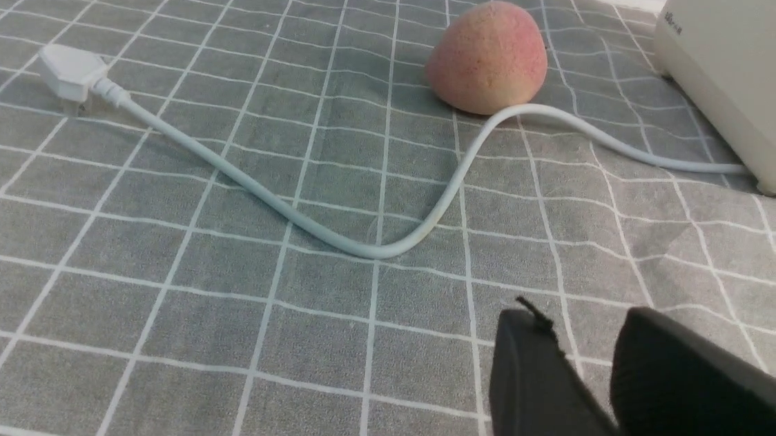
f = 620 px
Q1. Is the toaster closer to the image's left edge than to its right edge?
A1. no

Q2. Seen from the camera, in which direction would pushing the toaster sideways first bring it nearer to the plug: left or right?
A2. left

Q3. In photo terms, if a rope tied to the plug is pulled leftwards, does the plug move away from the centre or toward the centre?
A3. away from the centre

